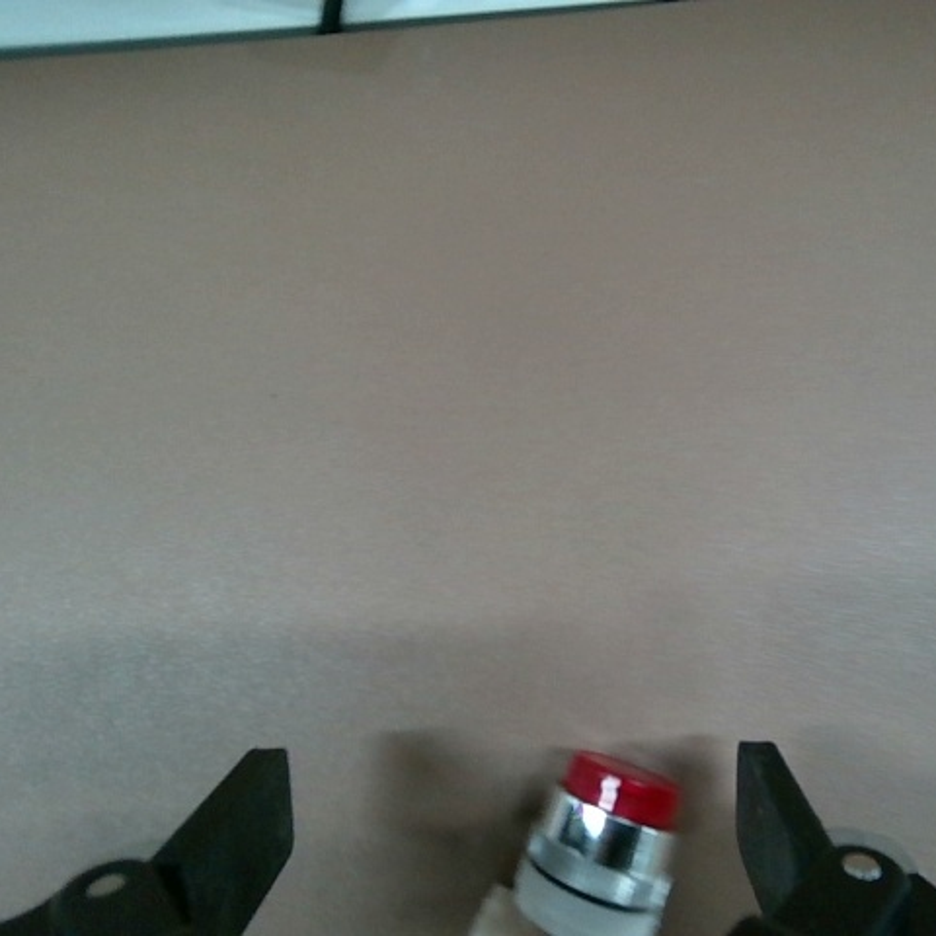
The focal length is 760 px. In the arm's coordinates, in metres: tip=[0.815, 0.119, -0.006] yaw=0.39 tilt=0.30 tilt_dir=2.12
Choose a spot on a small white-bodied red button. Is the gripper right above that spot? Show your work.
Small white-bodied red button: pixel (601, 847)
Spot straight below the gripper: (519, 761)
Error right in the picture ≈ 0.018 m
Error up in the picture ≈ -0.013 m
Picture right, in the arm's axes = (cos(yaw), sin(yaw)) = (cos(0.39), sin(0.39)) = (0.925, 0.380)
Picture up, in the arm's axes = (-sin(yaw), cos(yaw)) = (-0.380, 0.925)
Move = error right × picture right + error up × picture up = 0.018 × (0.925, 0.380) + (-0.013) × (-0.380, 0.925) = (0.022, -0.005) m
Goal = tip + move = (0.815, 0.119) + (0.022, -0.005) = (0.837, 0.114) m
Length of the move = √(0.022² + (-0.005)²) = 0.023 m
Lined up (within 0.02 m)? 0.023 ≥ 0.02, so no
